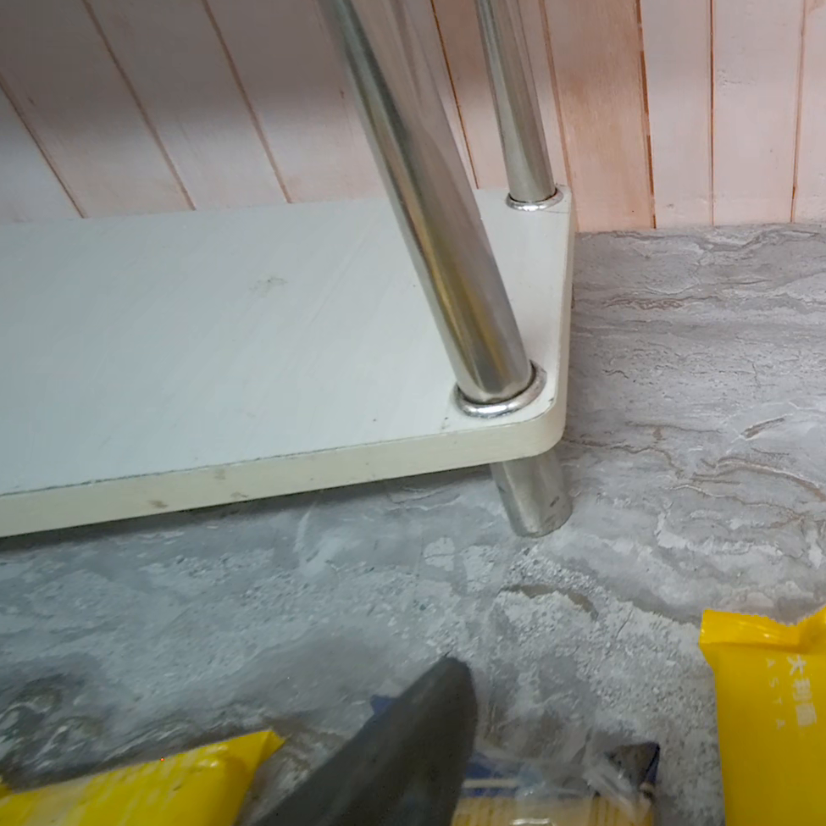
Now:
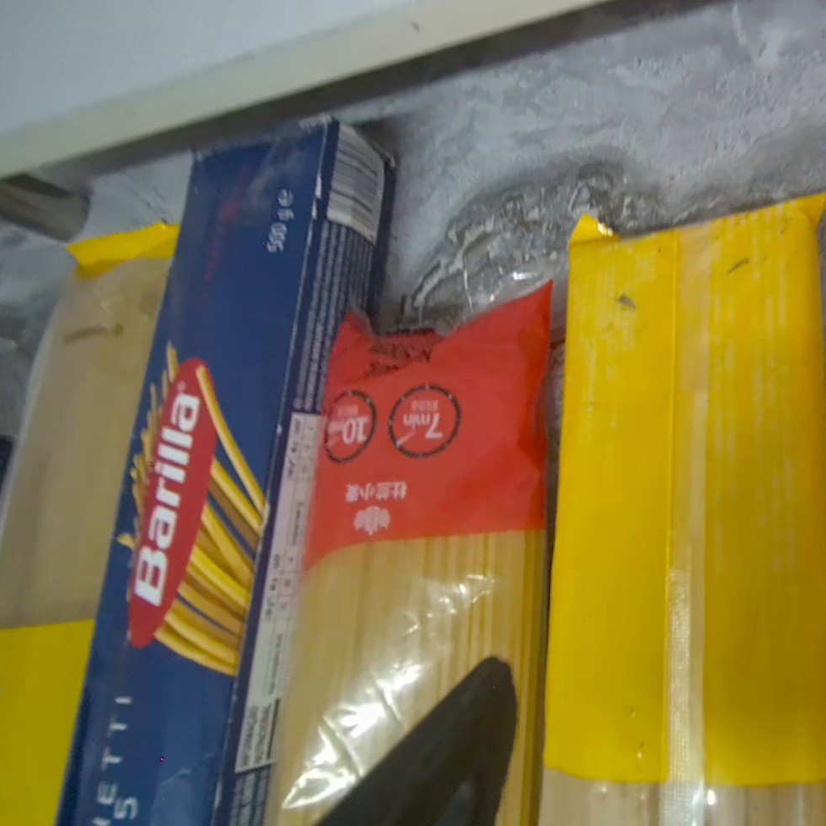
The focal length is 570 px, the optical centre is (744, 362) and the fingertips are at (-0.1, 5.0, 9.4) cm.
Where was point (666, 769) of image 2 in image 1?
out of view
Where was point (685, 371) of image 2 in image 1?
out of view
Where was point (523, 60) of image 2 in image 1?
[49, 550]
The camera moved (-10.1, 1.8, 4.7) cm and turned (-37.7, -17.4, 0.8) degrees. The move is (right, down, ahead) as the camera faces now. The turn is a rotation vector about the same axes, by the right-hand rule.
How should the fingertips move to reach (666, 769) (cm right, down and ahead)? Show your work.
In image 1: out of view, so can't triangulate
Depth ≈ 13.9 cm
Right of the camera ≈ -1.9 cm
Down from the camera ≈ 9.3 cm
From the fingertips = (right, down, depth) - fingertips = (-1.9, 9.3, 13.9) - (-0.1, 5.0, 9.4) = (-1.8, 4.3, 4.5) cm
Between the fingers? no
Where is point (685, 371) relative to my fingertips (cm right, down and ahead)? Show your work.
In image 1: out of view, so can't triangulate
Depth ≈ 16.6 cm
Right of the camera = (x - centre x) × depth / focal length = (685 - 744) × 16.6 / 570 = -1.7 cm
Down from the camera = (y - centre y) × depth / focal length = (371 - 362) × 16.6 / 570 = 0.3 cm
From the fingertips = (right, down, depth) - fingertips = (-1.7, 0.3, 16.6) - (-0.1, 5.0, 9.4) = (-1.6, -4.7, 7.2) cm
Between the fingers? no
